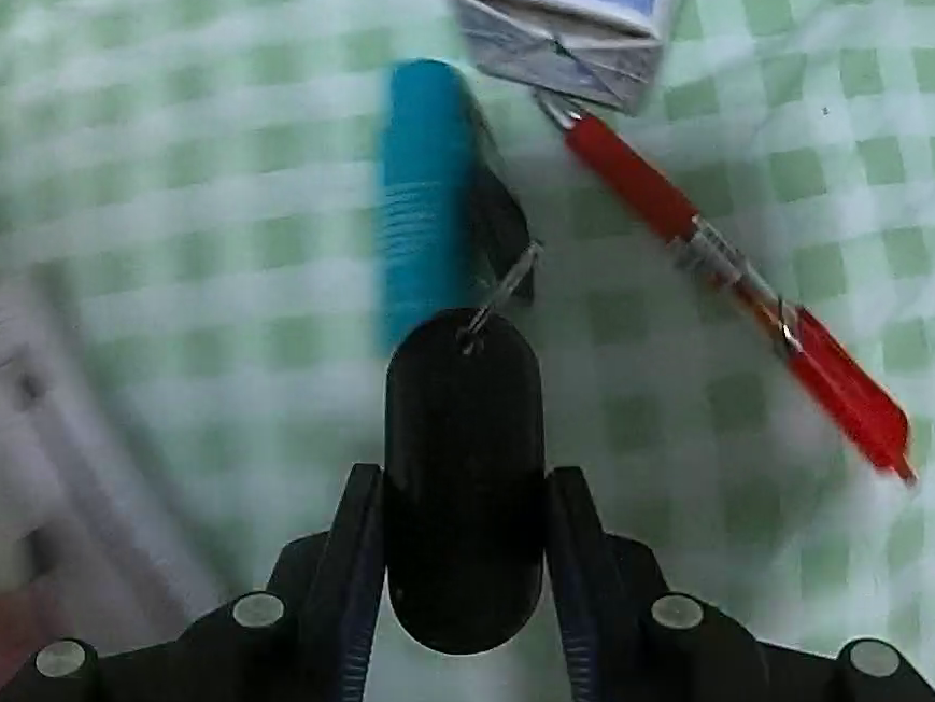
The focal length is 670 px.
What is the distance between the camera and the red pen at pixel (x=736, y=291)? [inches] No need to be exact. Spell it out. Six inches.
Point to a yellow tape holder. Not in the image.
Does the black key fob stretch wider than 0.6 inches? Yes.
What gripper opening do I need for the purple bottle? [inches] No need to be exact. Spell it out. Purple bottle not found.
